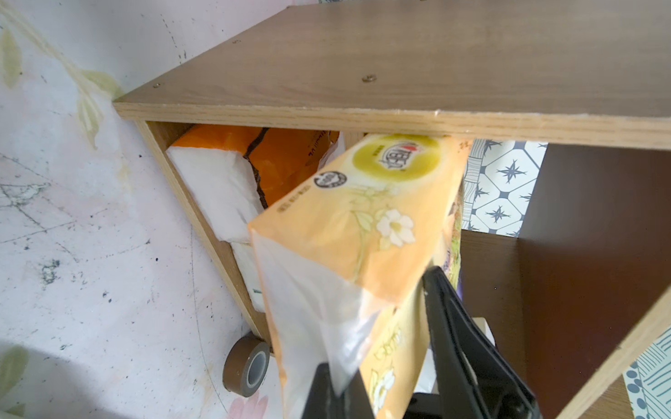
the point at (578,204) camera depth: 26 centimeters
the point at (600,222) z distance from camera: 22 centimeters
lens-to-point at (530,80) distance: 14 centimeters
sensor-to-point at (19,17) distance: 16 centimeters
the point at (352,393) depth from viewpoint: 8 centimeters
